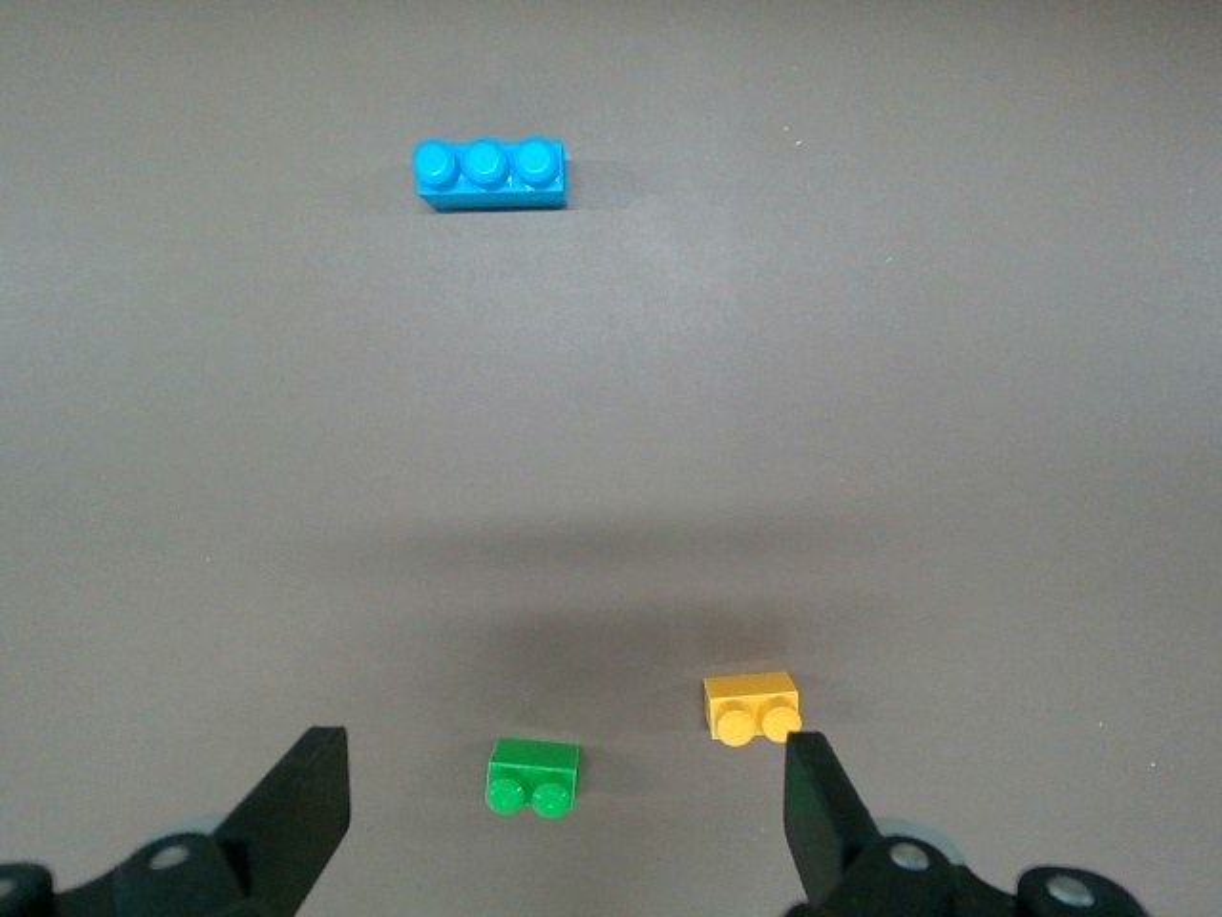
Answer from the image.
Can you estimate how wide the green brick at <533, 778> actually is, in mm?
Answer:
About 63 millimetres, judging by the image.
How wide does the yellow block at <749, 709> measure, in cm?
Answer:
6.5 centimetres, roughly.
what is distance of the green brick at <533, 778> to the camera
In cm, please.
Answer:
The camera is 51.6 centimetres from the green brick at <533, 778>.
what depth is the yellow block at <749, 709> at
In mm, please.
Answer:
Close to 509 millimetres.
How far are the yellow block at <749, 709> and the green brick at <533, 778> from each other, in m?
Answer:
~0.158 metres
